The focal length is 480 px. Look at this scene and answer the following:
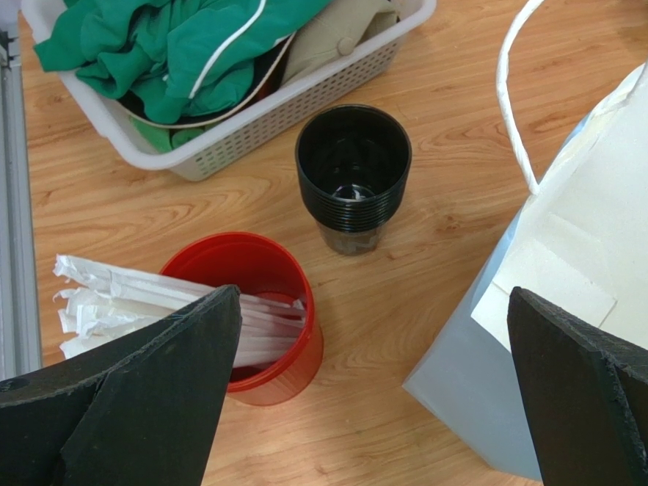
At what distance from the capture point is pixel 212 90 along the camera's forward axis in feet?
1.416

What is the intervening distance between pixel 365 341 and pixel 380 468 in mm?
111

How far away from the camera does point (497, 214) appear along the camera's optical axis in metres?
0.497

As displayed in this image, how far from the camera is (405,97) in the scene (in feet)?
1.837

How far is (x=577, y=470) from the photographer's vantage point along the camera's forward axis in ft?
0.305

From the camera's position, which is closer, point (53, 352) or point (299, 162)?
point (299, 162)

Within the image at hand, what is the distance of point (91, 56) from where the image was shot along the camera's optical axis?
16.86 inches

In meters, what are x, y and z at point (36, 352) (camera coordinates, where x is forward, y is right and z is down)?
(0.500, -0.282, 0.108)

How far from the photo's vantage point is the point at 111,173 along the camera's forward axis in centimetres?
53.7

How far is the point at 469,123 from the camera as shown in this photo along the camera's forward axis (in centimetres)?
54.2

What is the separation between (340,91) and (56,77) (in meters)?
0.334

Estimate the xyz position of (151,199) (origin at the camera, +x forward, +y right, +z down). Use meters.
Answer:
(0.523, -0.180, -0.046)

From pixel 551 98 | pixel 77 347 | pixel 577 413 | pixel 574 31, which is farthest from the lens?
pixel 574 31

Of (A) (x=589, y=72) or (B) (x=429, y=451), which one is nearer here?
(B) (x=429, y=451)

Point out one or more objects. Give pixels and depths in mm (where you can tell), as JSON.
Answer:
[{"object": "white basket", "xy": [263, 105], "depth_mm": 432}, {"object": "red cup", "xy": [280, 353]}, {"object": "green garment", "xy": [175, 28], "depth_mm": 420}]

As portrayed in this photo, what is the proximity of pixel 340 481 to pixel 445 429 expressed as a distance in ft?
0.338

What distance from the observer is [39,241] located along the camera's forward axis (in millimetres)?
511

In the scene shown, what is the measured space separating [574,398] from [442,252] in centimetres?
39.8
